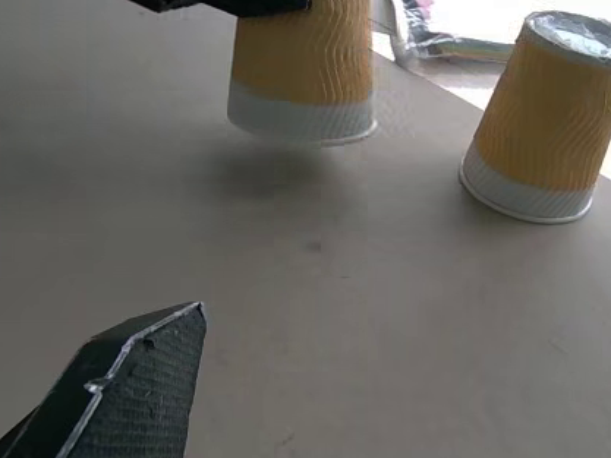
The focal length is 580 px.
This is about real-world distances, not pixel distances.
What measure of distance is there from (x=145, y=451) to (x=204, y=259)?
0.520ft

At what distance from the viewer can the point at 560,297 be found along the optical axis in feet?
0.76

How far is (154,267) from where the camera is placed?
0.23 m

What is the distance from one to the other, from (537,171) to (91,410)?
24.0 centimetres

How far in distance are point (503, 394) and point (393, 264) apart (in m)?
0.07

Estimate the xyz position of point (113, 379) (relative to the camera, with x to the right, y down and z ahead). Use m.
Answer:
(-0.023, 0.018, 0.071)

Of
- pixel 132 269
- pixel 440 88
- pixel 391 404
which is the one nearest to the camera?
pixel 391 404

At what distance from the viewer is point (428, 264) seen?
240 millimetres

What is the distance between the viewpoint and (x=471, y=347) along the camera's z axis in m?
0.21

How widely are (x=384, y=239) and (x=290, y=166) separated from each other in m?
0.07

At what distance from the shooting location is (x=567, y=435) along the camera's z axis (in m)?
0.18

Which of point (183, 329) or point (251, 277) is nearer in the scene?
point (183, 329)

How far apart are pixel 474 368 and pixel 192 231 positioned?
0.412ft

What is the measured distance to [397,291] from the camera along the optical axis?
226 mm

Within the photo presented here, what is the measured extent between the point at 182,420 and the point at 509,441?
0.13m

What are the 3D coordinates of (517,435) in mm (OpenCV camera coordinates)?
(69, 67, 178)

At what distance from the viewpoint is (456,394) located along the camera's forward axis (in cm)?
19.0

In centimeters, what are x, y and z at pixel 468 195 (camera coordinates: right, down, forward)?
(8.1, -1.7, 28.1)

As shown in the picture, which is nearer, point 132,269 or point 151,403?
point 151,403

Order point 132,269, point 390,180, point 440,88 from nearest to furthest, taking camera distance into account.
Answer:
point 132,269
point 390,180
point 440,88

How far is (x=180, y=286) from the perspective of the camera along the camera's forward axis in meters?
0.22

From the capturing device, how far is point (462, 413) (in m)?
0.18

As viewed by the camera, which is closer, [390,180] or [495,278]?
[495,278]
